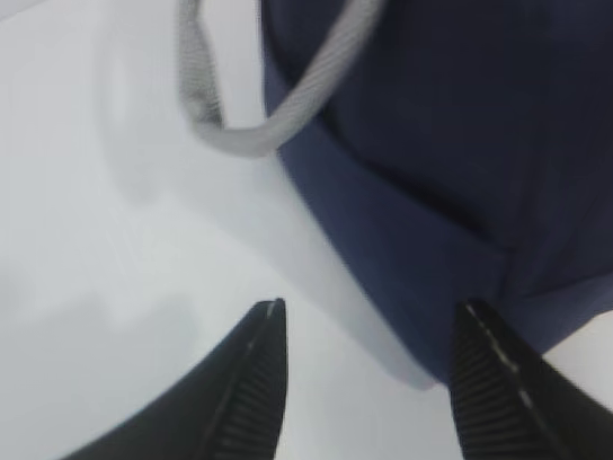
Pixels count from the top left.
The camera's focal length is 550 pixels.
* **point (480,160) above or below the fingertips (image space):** above
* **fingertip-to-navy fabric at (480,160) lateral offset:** right by 0.03 m
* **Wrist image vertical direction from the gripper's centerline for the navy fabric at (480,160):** up
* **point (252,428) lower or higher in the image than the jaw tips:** lower
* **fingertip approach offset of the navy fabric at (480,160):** 0.04 m
